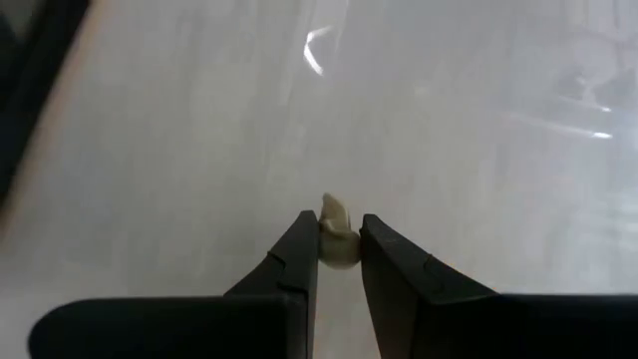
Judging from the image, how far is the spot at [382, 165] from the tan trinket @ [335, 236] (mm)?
49
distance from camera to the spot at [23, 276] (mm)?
113
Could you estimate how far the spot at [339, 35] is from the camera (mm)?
152
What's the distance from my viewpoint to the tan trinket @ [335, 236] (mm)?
101
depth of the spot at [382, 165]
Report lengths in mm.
139
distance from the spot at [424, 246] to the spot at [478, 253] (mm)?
24
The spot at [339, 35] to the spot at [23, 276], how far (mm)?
157
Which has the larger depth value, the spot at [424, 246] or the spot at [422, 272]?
spot at [424, 246]
